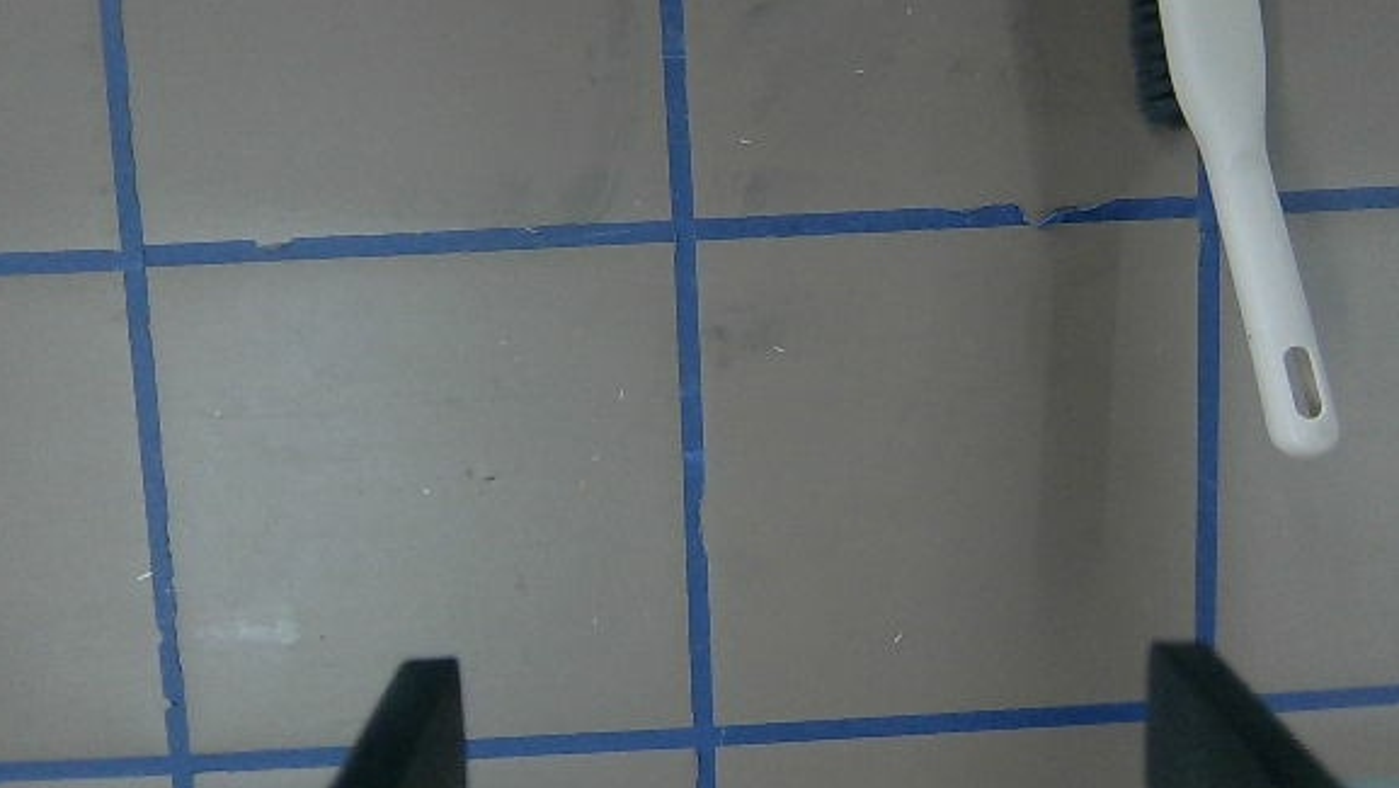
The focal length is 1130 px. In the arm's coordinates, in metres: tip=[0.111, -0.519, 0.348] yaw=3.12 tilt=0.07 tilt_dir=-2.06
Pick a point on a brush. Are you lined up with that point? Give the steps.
Brush: at (1201, 61)
Where the gripper would land: (721, 367)
Error right in the image ≈ 0.192 m
Error up in the image ≈ 0.126 m
Image right, in the arm's axes = (cos(yaw), sin(yaw)) = (cos(3.12), sin(3.12)) = (-1.000, 0.022)
Image up, in the arm's axes = (-sin(yaw), cos(yaw)) = (-0.022, -1.000)
Move = error right × image right + error up × image up = 0.192 × (-1.000, 0.022) + 0.126 × (-0.022, -1.000) = (-0.195, -0.122) m
Goal = tip + move = (0.111, -0.519) + (-0.195, -0.122) = (-0.084, -0.641) m
Length of the move = √((-0.195)² + (-0.122)²) = 0.230 m
Lined up (within 0.02 m)? 0.230 ≥ 0.02, so no
